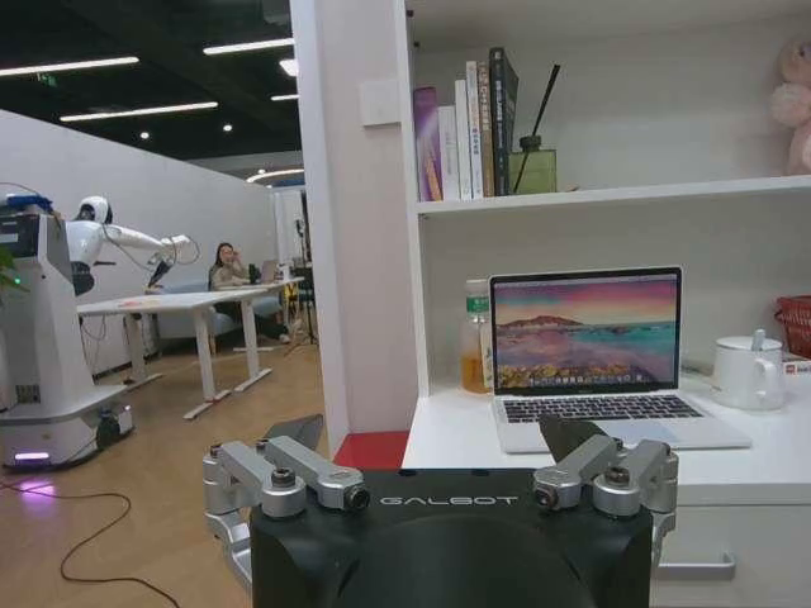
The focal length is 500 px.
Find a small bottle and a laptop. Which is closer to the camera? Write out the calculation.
Small bottle: at (477, 351), depth ~ 89.5 cm
Laptop: at (584, 341), depth ~ 81.2 cm
Compare the depths: 81.2 < 89.5
Answer: laptop
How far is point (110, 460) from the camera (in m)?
2.611
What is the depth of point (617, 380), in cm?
81.9
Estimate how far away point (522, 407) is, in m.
0.787
